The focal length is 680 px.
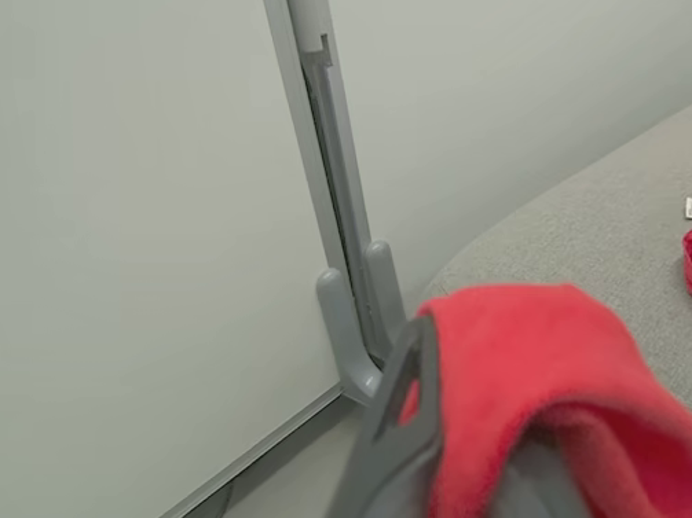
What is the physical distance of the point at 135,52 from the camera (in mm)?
624

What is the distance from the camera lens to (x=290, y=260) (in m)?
0.792

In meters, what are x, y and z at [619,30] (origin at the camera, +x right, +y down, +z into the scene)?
(0.455, -0.384, 1.073)

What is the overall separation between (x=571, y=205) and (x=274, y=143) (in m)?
0.318

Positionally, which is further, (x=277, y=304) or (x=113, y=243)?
(x=277, y=304)

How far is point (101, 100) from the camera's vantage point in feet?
2.024

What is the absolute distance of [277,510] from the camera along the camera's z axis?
0.836 meters

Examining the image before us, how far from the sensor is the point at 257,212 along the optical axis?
2.444ft

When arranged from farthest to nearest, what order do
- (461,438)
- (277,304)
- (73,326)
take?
(277,304)
(73,326)
(461,438)

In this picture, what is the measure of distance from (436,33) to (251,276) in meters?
0.372

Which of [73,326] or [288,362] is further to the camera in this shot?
[288,362]

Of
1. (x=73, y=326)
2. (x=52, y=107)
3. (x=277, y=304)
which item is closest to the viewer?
(x=52, y=107)

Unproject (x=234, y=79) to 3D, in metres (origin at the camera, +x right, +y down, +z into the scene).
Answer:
(-0.104, -0.175, 0.689)

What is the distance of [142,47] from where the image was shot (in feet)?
2.057

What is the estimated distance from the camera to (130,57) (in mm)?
621

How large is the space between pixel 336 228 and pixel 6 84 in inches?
14.54

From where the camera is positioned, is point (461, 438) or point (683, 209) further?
point (683, 209)

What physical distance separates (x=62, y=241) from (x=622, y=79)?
927mm

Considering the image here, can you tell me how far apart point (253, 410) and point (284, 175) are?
0.912ft

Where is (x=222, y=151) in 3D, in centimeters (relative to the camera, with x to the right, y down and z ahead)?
(-11.8, -10.6, 70.1)

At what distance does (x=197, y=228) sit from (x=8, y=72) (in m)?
0.209

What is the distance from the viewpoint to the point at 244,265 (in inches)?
29.68

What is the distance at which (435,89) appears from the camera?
859mm
